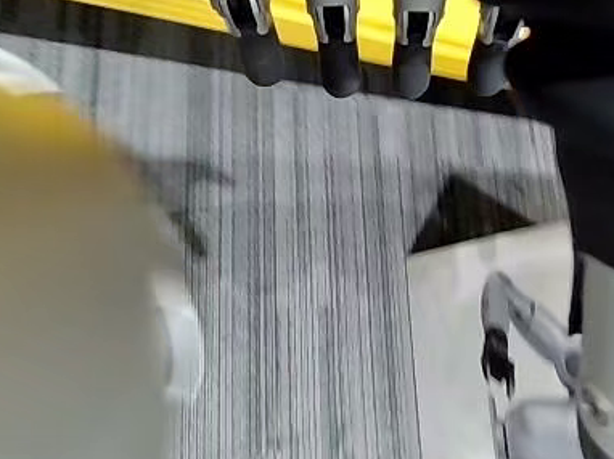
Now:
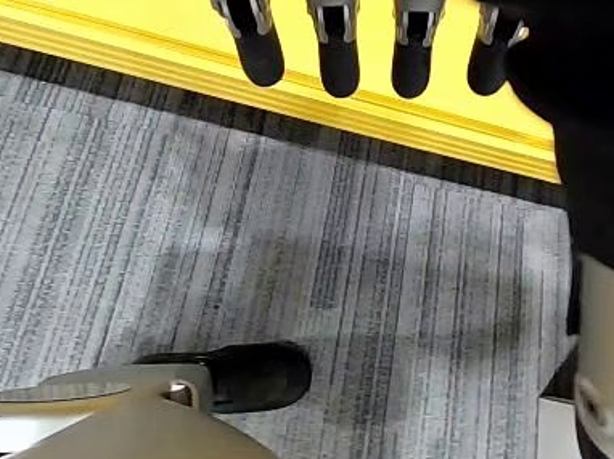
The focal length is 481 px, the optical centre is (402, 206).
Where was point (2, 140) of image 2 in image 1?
out of view
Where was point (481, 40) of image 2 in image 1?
on the gripper
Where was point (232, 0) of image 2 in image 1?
on the gripper
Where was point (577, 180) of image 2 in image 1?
on the gripper
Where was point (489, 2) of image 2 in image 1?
on the gripper
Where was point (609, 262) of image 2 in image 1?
on the gripper
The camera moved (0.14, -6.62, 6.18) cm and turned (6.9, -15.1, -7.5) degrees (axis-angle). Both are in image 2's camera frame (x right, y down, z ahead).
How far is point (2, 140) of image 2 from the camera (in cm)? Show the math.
In image 1: out of view, so can't triangulate
Depth by eye ≈ 52.3 cm
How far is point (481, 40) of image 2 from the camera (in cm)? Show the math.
In image 1: it moves with the camera, so can't triangulate
Depth by eye ≈ 15.1 cm
